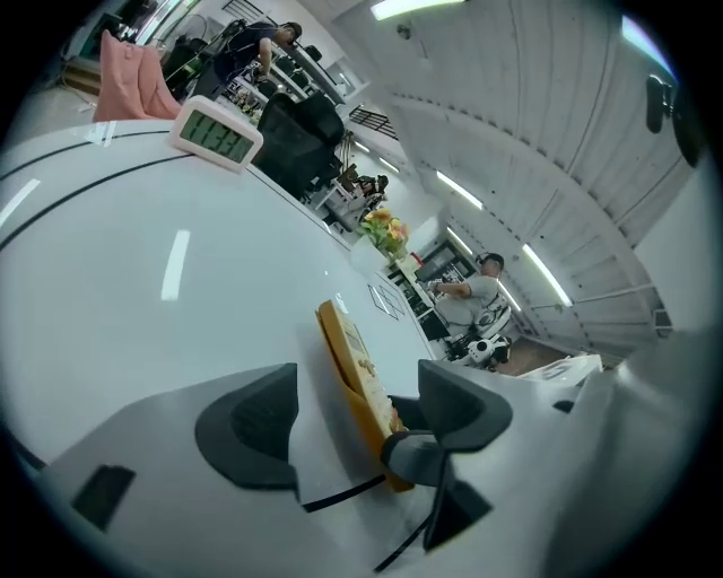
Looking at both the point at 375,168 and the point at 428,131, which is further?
the point at 375,168

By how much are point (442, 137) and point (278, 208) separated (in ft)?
12.467

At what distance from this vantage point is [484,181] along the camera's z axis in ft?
8.132

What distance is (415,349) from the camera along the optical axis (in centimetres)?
35.7

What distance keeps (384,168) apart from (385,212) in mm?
5055

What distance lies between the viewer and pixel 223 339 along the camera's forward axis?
0.090 m

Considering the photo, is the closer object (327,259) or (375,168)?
(327,259)

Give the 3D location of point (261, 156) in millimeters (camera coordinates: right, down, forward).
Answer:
(-439, -577, 595)

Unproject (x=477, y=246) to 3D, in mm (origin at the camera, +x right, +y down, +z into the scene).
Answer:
(3364, -1078, 4231)

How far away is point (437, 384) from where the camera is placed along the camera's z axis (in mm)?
69

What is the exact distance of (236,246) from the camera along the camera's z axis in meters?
0.146

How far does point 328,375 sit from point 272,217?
23.5cm

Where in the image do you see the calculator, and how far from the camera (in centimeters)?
[353,378], 10.2 centimeters

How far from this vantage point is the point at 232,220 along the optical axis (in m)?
0.159

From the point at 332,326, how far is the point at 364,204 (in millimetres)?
3804

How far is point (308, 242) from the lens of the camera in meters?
0.283

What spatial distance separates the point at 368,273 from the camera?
15.53 inches
